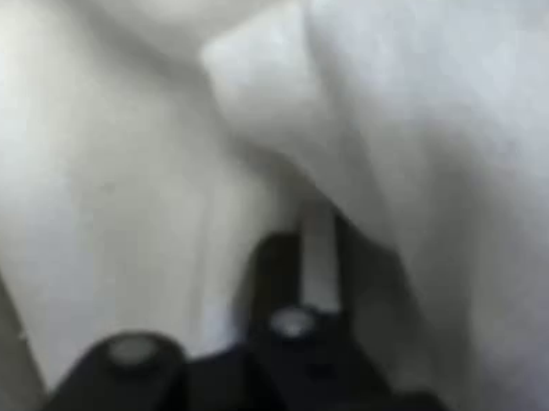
### Find the cloth and give the pixel. Not visible? Then just say "missing".
(538, 167)

